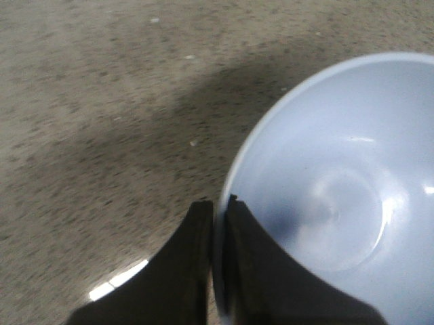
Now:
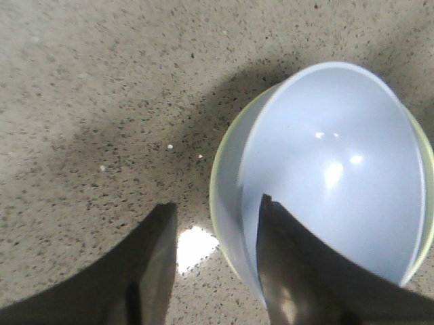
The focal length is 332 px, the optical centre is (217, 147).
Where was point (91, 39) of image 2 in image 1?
[198, 26]
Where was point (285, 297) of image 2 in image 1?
moved
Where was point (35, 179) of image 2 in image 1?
[137, 145]
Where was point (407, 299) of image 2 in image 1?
on the gripper
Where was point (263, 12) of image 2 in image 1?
[351, 19]
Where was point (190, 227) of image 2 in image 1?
hidden
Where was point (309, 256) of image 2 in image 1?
on the gripper
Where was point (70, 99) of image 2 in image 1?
[174, 77]
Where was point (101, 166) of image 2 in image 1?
[194, 140]
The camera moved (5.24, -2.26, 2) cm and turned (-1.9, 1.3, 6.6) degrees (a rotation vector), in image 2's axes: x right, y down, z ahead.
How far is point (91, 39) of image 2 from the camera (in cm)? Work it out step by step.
Same point in image 1: (198, 26)
Lens distortion: small
Without the rotation = (198, 26) rotated by (1.9, -1.3, -6.6) degrees = (176, 17)
Shift in x = 176 − 91 = 85 px
Pixels from centre = 176 − 217 = -41 px
Depth = (focal length × move right − pixels from centre × move ahead) ÷ shift = (332 × 5.24 − (-41) × 2) ÷ 85 = (1739.68 − (-82)) ÷ 85 = 1821.68 ÷ 85 = 21.4 cm
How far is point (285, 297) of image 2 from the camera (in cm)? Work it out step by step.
Same point in image 1: it moved, so can't triangulate
Depth ≈ 8.9 cm
